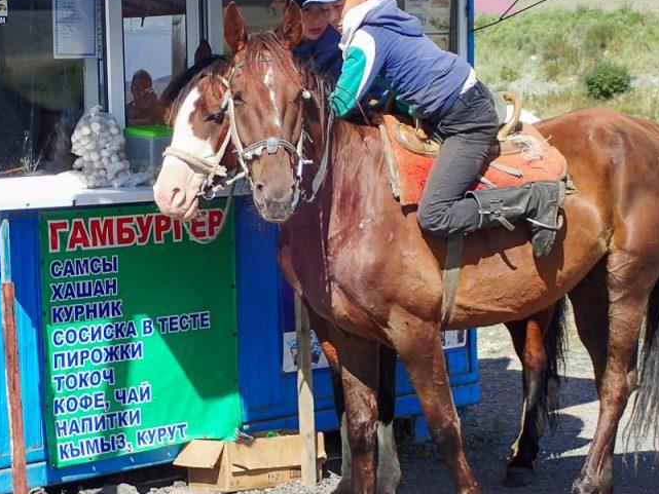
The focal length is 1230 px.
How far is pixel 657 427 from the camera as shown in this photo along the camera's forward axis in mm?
6307

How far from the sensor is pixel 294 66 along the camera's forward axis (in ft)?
16.2

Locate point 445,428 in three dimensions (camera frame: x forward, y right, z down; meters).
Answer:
(5.50, 0.51, 0.81)

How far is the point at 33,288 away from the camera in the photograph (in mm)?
5878

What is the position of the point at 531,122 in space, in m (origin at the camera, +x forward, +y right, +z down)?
(6.17, 1.01, -0.62)

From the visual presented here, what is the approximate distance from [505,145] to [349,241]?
0.95 m

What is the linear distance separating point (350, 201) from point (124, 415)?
1821 millimetres

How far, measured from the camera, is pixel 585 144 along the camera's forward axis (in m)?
5.92

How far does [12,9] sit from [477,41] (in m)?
43.6

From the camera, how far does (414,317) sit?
531 centimetres

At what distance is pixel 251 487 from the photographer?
6.52m

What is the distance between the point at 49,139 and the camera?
20.3 ft

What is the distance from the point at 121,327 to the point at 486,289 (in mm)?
1877

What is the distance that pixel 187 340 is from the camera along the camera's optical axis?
6.44 metres

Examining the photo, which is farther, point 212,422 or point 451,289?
point 212,422

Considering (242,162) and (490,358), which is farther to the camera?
(490,358)

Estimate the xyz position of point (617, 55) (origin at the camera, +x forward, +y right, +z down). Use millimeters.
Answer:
(39844, 9314, -6187)

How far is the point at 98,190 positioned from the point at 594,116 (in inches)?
96.6

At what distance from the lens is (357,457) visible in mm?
5646

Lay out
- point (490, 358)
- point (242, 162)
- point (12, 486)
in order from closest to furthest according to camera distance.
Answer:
point (242, 162) → point (12, 486) → point (490, 358)

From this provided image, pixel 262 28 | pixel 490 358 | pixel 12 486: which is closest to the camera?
pixel 12 486

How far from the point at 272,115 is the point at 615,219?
1.93 metres

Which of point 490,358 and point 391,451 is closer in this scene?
point 391,451
